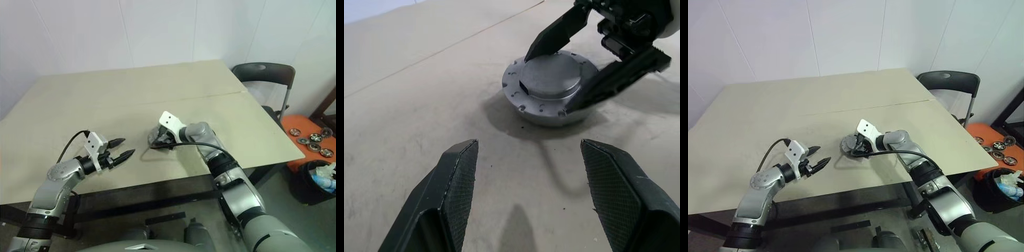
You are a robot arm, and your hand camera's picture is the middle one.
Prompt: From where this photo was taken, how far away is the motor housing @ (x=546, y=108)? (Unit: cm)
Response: approximately 17.3 centimetres

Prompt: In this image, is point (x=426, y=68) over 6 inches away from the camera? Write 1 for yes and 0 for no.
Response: 1

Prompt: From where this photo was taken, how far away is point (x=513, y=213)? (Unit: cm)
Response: approximately 14.0 centimetres

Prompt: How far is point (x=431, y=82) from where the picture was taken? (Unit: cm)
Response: approximately 27.6 centimetres

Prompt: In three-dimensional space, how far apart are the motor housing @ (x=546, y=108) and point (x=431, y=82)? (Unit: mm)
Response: approximately 176 millimetres

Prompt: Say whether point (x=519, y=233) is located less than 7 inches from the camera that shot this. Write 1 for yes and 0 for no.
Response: 1

